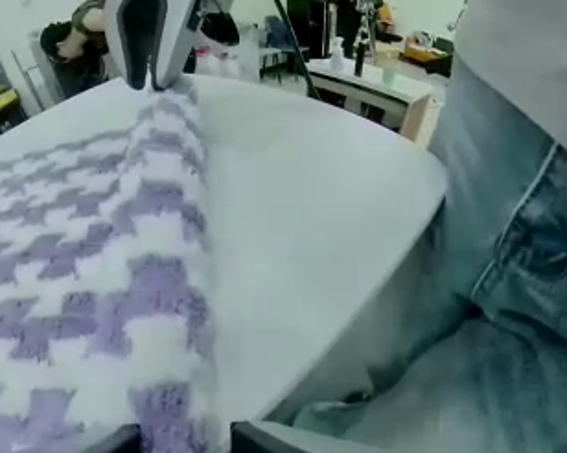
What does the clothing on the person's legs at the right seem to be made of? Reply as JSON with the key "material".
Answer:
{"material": "denim"}
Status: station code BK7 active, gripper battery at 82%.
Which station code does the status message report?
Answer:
The station code reported is BK7.
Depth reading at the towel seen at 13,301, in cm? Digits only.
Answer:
10.9
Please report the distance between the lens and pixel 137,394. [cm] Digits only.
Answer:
9.1
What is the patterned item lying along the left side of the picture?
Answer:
A purple and white towel
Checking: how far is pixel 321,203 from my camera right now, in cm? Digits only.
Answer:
20.9
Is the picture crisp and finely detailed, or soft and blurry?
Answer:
Soft and blurry
